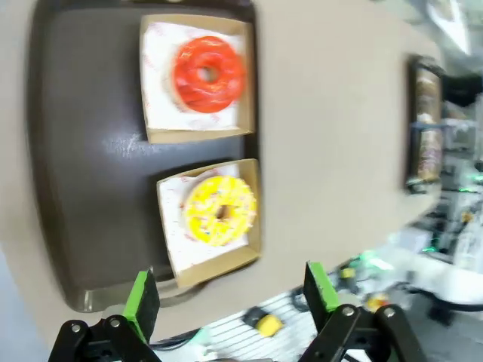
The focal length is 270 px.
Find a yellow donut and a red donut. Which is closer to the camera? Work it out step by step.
Yellow donut: pixel (220, 207), depth ≈ 34.6 cm
Red donut: pixel (208, 54), depth ≈ 28.6 cm
Comparison: 28.6 < 34.6
Closer: red donut
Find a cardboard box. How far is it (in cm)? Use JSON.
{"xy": [229, 26], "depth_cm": 30.6}
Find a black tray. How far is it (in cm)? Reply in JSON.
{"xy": [98, 169], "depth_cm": 29.1}
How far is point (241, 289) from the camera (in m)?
0.436
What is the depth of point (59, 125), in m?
0.258
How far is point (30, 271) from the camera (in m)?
0.260
